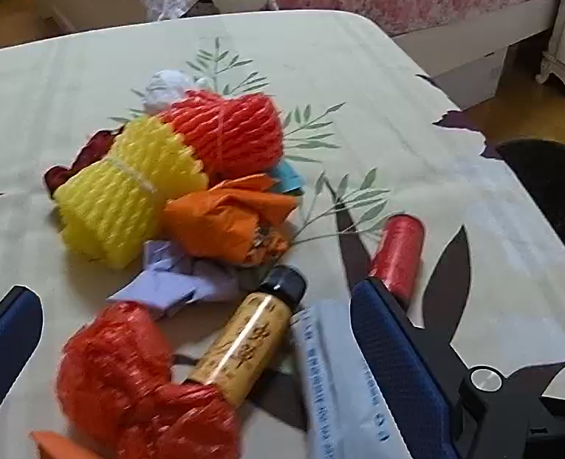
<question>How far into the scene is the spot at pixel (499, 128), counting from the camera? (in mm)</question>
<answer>1467</answer>
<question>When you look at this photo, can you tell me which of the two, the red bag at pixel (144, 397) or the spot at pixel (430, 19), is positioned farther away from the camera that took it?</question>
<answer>spot at pixel (430, 19)</answer>
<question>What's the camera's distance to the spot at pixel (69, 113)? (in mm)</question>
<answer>306</answer>
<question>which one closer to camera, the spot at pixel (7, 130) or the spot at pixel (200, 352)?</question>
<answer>spot at pixel (200, 352)</answer>
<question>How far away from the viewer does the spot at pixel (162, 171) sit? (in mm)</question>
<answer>207</answer>
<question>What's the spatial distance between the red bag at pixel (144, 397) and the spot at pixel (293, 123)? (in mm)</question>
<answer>223</answer>
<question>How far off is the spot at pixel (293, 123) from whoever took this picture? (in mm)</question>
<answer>313</answer>
